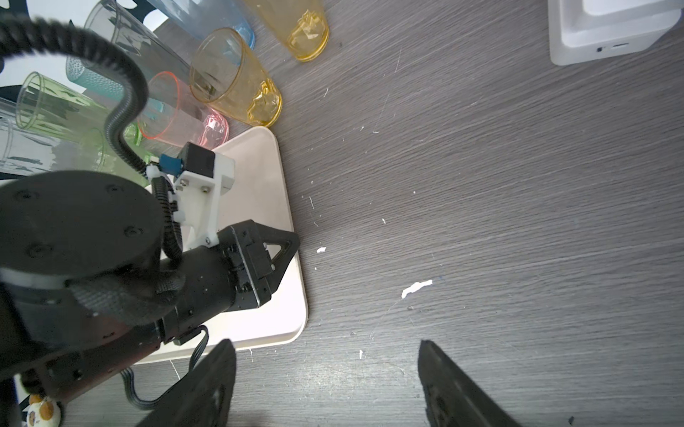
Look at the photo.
Compare pixel (196, 208) with pixel (374, 396): which one is closer to the camera? Tell me briefly. Should be pixel (196, 208).
How far off is pixel (100, 290) from whoever took this picture (mm)? A rough figure will do. Tell me briefly. Approximately 93 millimeters.
How far into the scene is pixel (252, 111), counting from the camera (mm)? A rough figure will do. Tell me briefly. Its depth is about 301 millimeters.
In this picture, how far from the camera is pixel (311, 59) (mm)? A rough figure will do. Tell me briefly. About 328 millimeters from the camera.
So how far away from us is pixel (527, 110) in this picture (mm)? A rough figure will do. Tell me briefly. Maybe 219 millimeters.
